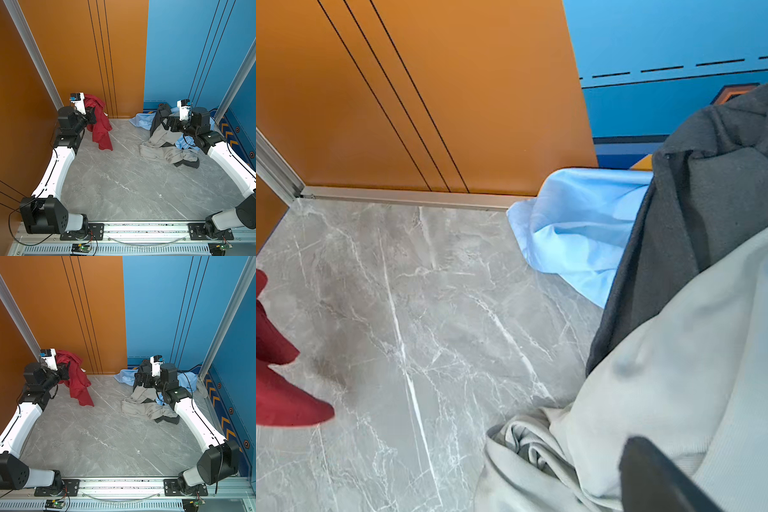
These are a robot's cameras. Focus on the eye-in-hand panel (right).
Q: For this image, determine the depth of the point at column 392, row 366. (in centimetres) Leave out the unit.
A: 50.5
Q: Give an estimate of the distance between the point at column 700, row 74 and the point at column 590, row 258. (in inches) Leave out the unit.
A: 7.1
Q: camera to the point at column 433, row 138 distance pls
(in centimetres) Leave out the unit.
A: 58.4
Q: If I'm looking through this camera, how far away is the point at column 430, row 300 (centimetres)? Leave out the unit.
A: 54.1
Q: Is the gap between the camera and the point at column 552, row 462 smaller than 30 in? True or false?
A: true
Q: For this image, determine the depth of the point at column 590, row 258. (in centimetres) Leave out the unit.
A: 43.4
